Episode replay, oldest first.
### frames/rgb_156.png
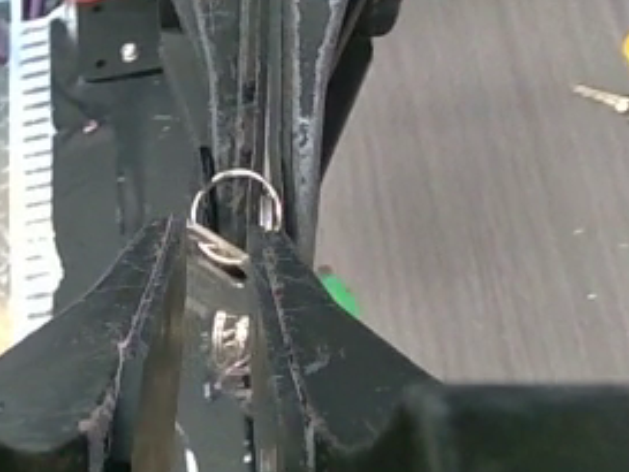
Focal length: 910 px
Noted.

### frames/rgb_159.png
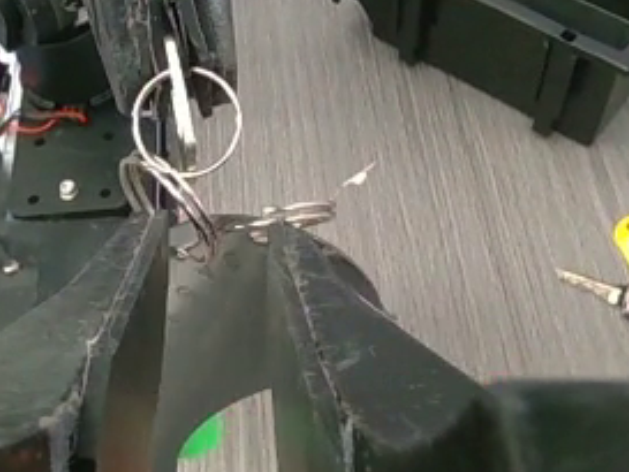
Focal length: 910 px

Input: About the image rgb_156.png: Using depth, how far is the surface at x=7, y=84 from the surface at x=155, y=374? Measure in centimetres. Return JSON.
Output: {"estimate_cm": 49.9}
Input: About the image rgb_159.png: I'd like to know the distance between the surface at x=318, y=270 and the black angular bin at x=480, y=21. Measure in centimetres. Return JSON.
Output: {"estimate_cm": 38.1}
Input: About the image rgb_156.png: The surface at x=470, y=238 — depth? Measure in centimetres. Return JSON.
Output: {"estimate_cm": 49.4}
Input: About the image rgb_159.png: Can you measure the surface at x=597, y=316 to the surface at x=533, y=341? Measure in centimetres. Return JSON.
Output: {"estimate_cm": 3.5}
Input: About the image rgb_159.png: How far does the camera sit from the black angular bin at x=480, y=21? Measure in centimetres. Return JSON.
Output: {"estimate_cm": 47.3}
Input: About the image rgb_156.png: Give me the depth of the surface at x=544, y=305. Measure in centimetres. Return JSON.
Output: {"estimate_cm": 48.0}
